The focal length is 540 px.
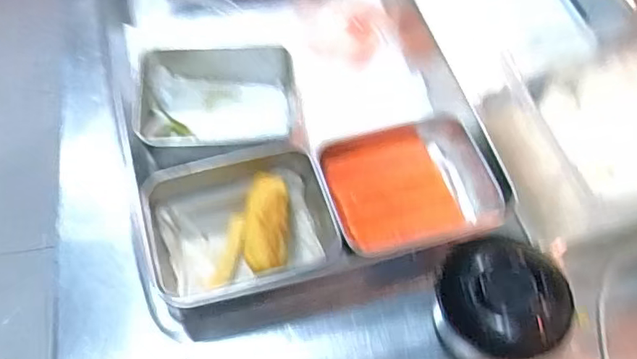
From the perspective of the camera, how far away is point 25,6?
1.66m

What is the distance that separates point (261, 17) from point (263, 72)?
0.276ft

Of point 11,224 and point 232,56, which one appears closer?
point 232,56

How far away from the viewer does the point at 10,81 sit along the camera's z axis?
1637 mm

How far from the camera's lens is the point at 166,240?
42.4 centimetres

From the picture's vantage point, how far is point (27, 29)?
1653 mm

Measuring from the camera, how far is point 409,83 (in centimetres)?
53.8

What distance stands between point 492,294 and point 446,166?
0.436 ft

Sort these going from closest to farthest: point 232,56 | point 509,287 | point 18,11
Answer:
point 509,287
point 232,56
point 18,11

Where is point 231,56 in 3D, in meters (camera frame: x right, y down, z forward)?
(-0.080, -0.113, 0.492)

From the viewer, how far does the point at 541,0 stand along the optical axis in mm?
638

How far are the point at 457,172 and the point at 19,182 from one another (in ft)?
4.80

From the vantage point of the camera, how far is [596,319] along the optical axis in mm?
434

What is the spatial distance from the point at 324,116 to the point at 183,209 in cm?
21.1

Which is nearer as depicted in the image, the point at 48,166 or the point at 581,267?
the point at 581,267

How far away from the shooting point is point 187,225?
44.5 cm

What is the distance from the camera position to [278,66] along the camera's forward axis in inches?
19.85

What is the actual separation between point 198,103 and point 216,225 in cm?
12.9

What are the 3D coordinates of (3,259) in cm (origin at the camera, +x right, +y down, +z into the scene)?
(-76.0, 19.3, 129.4)

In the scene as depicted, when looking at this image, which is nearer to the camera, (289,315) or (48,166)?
(289,315)

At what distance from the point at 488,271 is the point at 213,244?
0.22 meters

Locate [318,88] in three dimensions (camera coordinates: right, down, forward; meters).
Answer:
(0.000, -0.097, 0.572)

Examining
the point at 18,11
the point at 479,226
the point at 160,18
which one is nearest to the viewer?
the point at 479,226
